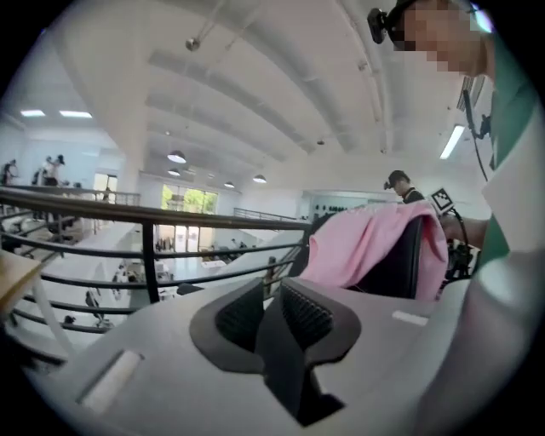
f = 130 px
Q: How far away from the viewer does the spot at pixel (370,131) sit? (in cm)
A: Approx. 261.8 cm.
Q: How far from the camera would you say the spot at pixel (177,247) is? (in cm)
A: Approx. 649.9 cm.
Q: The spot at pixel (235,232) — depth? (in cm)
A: Approx. 803.1 cm.
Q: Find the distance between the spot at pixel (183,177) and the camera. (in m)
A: Approx. 5.703 m.
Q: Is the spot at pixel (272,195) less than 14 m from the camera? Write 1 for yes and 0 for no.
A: 1
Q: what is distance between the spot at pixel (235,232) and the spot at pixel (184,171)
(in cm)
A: Approx. 460.2 cm.
